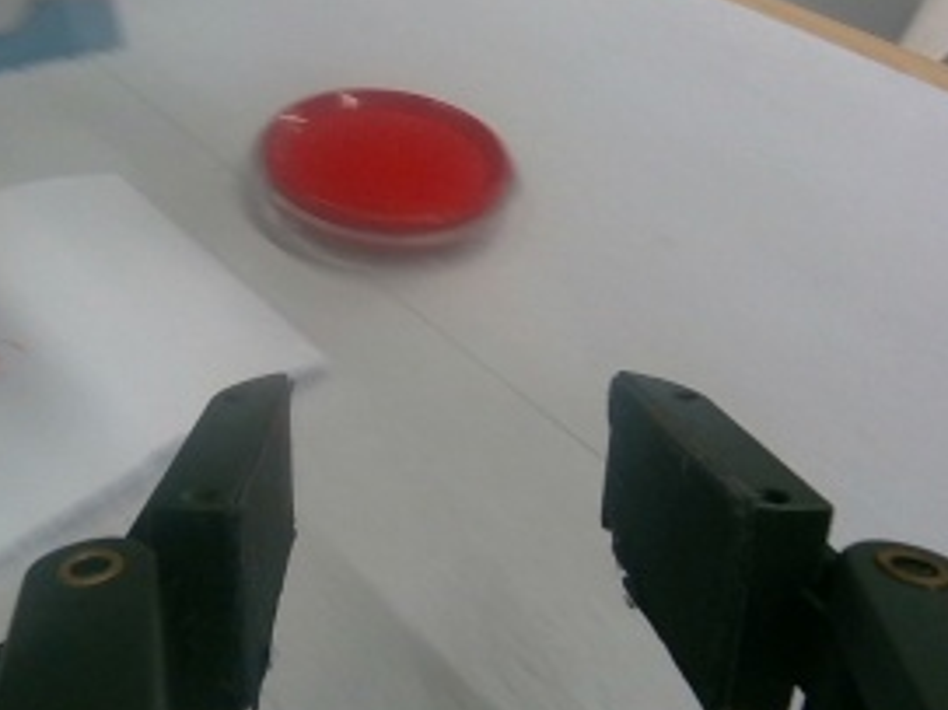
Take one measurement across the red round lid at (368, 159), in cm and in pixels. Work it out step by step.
Physical size: about 7.3 cm
Edges: (262, 144), (505, 179)
Apparent size = sqrt((505 - 262)^2 + (179 - 144)^2) = 246 px
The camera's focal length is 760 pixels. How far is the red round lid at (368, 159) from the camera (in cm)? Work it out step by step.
Depth = focal length * physical size / apparent size = 760 * 7.3 / 246 = 22.6 cm
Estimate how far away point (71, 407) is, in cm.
16.5
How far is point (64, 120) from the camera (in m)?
0.252
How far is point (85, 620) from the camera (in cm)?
6.0
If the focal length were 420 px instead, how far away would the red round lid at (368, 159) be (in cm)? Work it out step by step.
Depth = focal length * physical size / apparent size = 420 * 7.3 / 246 = 12.5 cm
